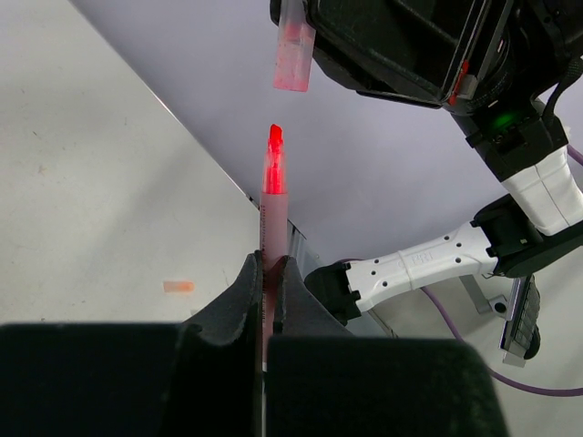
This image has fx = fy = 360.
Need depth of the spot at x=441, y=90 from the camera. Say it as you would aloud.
Six inches
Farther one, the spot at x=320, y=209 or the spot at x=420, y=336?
The spot at x=420, y=336
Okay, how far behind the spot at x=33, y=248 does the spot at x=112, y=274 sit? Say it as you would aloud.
Two inches
